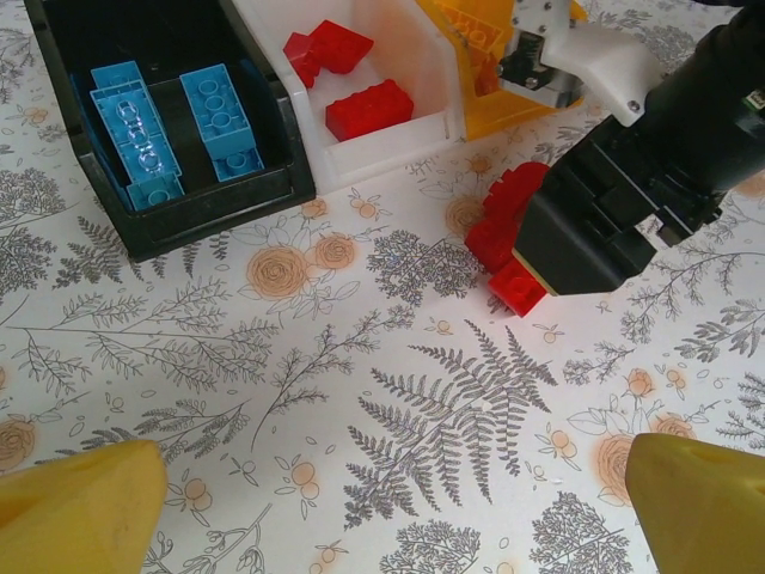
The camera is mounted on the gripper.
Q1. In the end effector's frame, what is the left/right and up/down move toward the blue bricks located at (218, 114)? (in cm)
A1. left: 11.3 centimeters; up: 4.2 centimeters

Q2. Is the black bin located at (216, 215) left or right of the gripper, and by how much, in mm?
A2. left: 108 millimeters

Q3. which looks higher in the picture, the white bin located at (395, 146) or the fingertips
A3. the white bin located at (395, 146)

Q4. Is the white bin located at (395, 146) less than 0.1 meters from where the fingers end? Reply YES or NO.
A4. NO

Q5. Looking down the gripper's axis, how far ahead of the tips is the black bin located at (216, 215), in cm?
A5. approximately 20.8 centimeters

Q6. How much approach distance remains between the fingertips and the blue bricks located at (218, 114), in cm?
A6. approximately 25.2 centimeters

